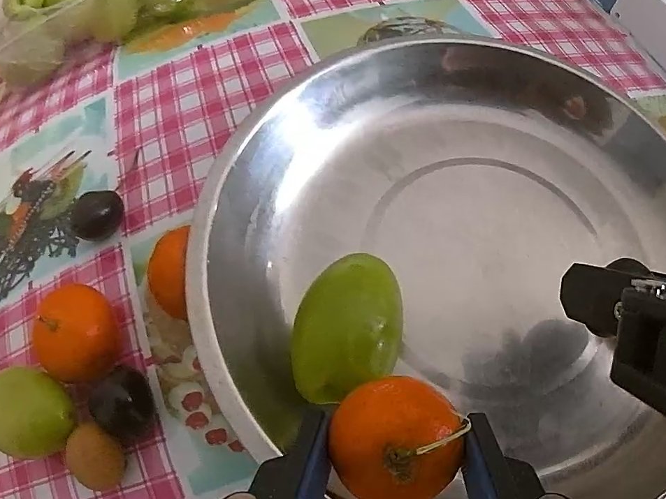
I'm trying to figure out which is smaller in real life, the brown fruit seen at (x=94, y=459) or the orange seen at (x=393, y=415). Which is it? The brown fruit.
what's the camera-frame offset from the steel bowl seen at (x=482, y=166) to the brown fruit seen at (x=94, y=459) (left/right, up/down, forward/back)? Left 155 millimetres, then down 126 millimetres, then back 75 millimetres.
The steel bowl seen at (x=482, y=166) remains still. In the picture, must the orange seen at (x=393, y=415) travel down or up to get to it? Up.
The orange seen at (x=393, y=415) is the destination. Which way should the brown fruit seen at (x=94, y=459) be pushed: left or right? Right.
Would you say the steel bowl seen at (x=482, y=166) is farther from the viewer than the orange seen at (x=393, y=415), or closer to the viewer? Farther.
